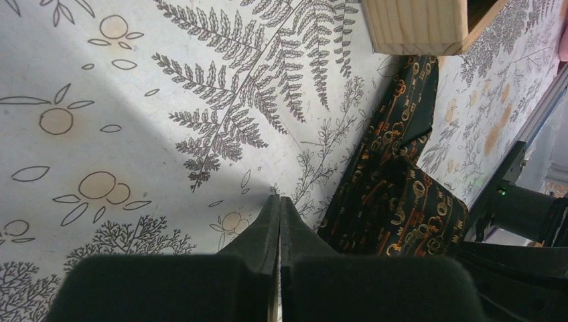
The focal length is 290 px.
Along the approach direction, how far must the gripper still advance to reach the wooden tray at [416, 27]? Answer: 0.059 metres.
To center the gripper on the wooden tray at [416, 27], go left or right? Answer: Right.
